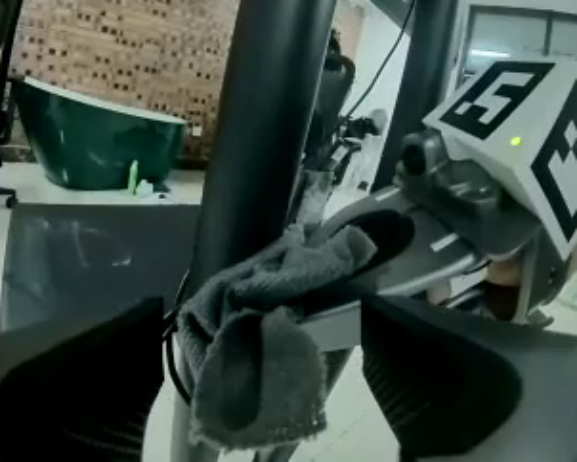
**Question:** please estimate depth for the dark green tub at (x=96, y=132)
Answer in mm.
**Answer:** Estimated at 1461 mm.

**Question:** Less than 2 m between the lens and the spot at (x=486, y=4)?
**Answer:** no

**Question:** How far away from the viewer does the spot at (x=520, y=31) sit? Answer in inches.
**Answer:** 91.9 in from the camera.

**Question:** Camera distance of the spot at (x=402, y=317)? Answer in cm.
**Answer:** Maybe 5.9 cm.

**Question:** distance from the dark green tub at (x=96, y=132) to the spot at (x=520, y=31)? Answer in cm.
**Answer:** That's roughly 432.7 cm.

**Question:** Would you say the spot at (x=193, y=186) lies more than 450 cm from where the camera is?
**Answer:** no

